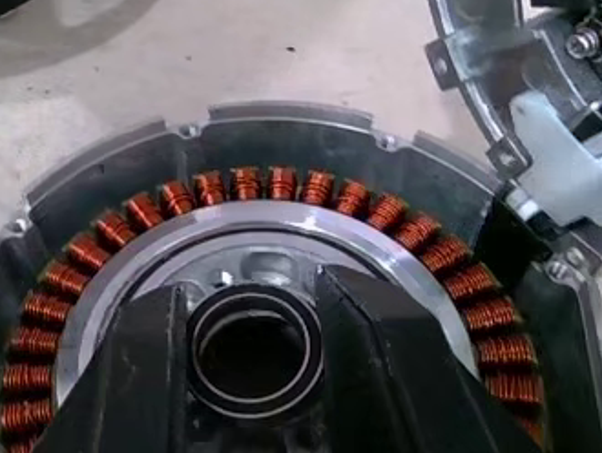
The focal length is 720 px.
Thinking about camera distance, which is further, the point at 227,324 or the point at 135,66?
the point at 135,66

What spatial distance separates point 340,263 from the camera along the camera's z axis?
10.8cm

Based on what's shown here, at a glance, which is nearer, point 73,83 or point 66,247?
point 66,247

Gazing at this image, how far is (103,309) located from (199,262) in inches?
0.63

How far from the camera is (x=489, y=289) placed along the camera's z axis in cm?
10.7

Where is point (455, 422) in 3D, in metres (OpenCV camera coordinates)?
(0.014, 0.018, 0.068)

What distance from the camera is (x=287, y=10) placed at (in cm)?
19.0

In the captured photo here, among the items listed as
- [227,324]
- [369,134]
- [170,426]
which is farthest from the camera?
[369,134]

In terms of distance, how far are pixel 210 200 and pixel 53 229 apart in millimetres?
26

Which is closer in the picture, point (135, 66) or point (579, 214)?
point (579, 214)

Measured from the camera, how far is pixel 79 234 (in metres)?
0.11

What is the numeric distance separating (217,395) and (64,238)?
0.141ft

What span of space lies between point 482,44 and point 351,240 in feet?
0.10

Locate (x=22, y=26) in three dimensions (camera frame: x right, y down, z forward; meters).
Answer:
(-0.074, -0.054, 0.187)

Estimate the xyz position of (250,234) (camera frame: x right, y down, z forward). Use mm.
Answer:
(-8, 1, 110)

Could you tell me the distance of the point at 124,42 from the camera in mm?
182

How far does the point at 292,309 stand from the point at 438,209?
1.27 inches

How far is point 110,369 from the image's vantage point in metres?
0.07

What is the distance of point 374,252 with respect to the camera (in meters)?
0.11

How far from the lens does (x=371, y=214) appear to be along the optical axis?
115 millimetres

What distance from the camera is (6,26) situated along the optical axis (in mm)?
186

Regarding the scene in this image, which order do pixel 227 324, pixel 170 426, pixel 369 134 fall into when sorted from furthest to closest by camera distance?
1. pixel 369 134
2. pixel 227 324
3. pixel 170 426

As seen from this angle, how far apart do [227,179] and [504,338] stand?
0.165ft
